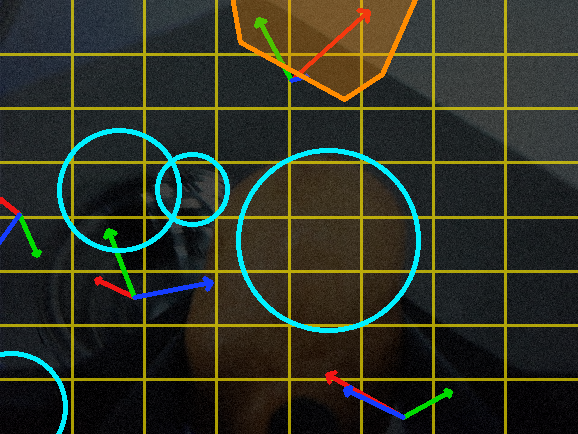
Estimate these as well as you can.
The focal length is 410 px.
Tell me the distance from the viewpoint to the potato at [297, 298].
8.2 cm
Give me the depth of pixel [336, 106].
75.5 cm
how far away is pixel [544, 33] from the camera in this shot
59.6 cm
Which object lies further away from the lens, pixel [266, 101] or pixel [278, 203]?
pixel [266, 101]
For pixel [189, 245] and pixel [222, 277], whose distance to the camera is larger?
pixel [189, 245]
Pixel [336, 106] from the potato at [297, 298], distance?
71.2 cm
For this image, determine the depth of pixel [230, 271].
8.7 cm
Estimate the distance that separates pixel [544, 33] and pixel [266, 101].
45.0 cm
